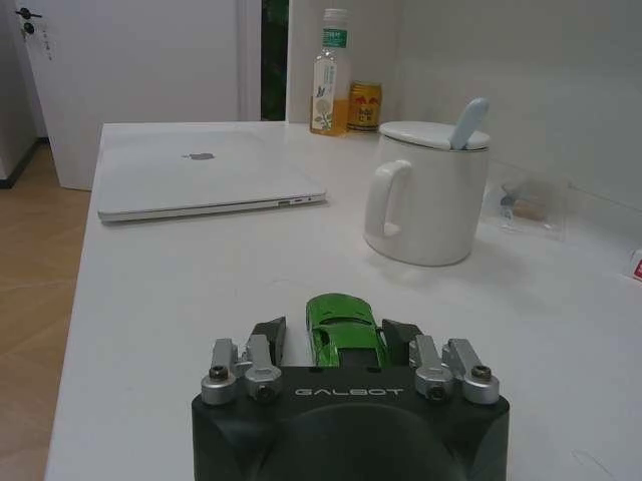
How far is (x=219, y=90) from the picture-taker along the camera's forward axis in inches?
87.93

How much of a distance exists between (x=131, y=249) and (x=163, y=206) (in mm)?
60

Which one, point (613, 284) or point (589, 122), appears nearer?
point (613, 284)

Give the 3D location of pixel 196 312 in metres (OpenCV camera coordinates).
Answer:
(-0.072, 0.042, 0.237)

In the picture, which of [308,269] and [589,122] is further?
[589,122]

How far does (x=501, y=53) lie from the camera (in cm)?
60.2

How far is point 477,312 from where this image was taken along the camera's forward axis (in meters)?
0.257

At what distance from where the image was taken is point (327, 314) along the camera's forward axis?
207 millimetres

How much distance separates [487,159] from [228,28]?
221.9 centimetres

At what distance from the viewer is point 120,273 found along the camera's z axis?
10.60 inches

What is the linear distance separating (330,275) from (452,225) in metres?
0.099

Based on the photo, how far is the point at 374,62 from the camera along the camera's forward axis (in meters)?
0.821

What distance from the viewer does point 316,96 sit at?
2.274 ft

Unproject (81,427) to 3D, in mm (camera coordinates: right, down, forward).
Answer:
(-98, 77, 163)

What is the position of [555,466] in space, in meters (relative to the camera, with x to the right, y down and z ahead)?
(0.100, 0.093, 0.162)

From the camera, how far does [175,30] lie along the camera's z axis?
2023 mm

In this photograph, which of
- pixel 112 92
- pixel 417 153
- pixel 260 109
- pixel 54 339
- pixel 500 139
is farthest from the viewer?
pixel 260 109

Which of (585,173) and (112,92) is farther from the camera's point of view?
(112,92)

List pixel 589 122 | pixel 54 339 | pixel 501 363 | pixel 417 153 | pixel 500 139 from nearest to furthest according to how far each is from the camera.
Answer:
1. pixel 501 363
2. pixel 417 153
3. pixel 589 122
4. pixel 500 139
5. pixel 54 339

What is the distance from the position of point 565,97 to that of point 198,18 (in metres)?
2.040

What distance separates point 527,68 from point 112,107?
213.2 centimetres

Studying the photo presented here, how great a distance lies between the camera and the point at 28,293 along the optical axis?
4.369 ft

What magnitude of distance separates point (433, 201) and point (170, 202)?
9.02 inches
